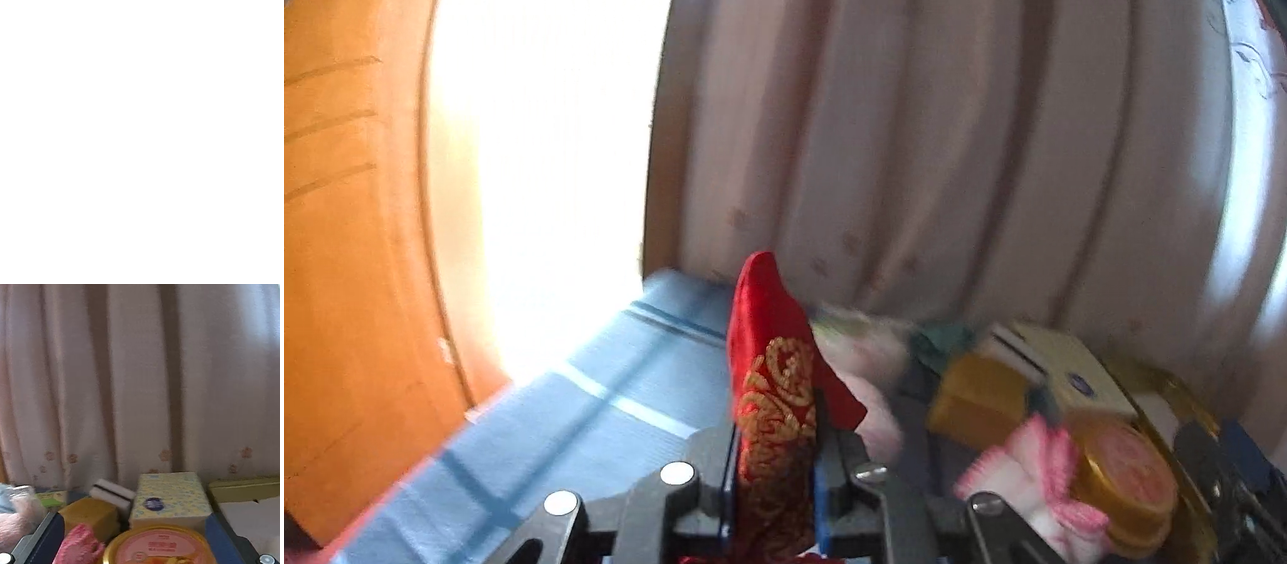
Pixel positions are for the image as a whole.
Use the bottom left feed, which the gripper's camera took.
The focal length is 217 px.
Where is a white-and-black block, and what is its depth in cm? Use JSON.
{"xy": [112, 490], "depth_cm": 28.0}
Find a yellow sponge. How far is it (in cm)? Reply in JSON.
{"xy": [93, 516], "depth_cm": 24.7}
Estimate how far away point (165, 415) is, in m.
0.314
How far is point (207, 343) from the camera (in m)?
0.264
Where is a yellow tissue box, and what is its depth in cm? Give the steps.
Position in the image: (170, 501)
Endpoints: (134, 498), (209, 503)
Size in the image = √((209 - 134)² + (503 - 498)²) = 75 px
Real size ≈ 9.3 cm
Depth = focal length · real size / size in the image = 217 · 9.3 / 75 = 26.9 cm
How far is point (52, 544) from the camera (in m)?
0.089
